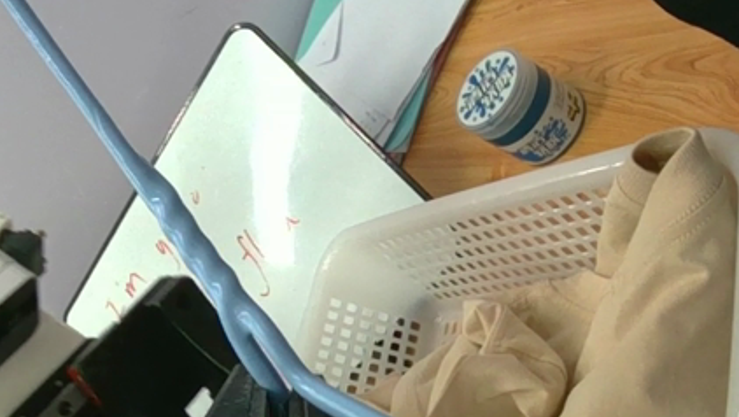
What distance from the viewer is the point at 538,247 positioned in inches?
19.14

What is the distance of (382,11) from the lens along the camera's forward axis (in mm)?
860

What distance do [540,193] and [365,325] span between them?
0.214 metres

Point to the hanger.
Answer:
(130, 170)

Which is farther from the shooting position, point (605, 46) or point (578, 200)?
point (605, 46)

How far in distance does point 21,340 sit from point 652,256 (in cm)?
27.3

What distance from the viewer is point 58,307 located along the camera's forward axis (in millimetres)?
853

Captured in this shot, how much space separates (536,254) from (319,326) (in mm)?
184

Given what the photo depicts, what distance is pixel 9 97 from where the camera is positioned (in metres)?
0.814

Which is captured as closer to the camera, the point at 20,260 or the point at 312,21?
the point at 20,260

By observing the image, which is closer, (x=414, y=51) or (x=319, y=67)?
(x=414, y=51)

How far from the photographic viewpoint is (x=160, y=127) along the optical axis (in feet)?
2.978

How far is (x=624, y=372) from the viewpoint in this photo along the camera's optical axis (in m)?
0.343

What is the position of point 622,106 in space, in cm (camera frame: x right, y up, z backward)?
(17.6, 7.0, -56.2)

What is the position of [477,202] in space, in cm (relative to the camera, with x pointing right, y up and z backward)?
(6.4, 0.3, -47.3)

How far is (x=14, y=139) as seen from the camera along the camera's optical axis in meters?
0.820

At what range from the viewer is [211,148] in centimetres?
71.8

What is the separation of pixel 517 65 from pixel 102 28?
52.3cm
